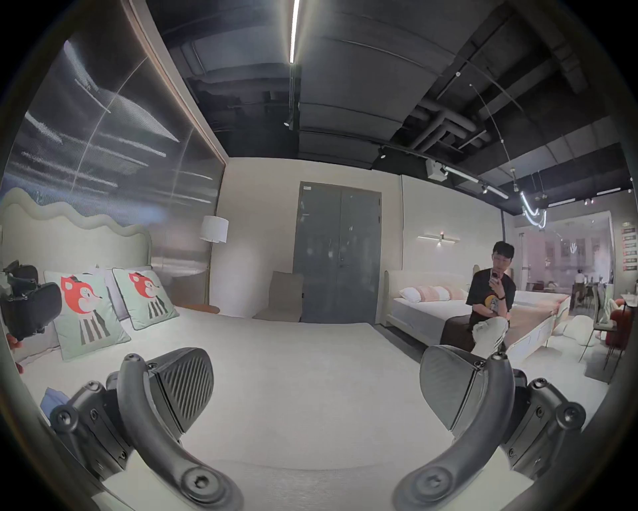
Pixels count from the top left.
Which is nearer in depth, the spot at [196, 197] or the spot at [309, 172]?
spot at [196, 197]
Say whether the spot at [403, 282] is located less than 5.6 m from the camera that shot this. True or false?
true
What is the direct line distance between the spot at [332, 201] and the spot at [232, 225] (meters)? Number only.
1.70
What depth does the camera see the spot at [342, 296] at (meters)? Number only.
3.01
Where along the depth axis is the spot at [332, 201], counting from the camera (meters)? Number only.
3.05
